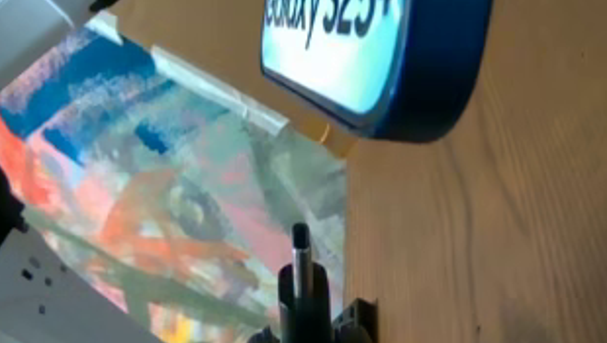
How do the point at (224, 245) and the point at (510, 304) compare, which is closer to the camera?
The point at (510, 304).
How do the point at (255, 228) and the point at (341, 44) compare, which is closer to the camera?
The point at (341, 44).
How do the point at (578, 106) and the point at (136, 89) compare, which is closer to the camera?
The point at (578, 106).
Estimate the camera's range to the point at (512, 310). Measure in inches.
19.1 inches.
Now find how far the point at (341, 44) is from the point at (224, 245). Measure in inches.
42.9 inches.
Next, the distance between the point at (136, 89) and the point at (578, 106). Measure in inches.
26.4 inches.
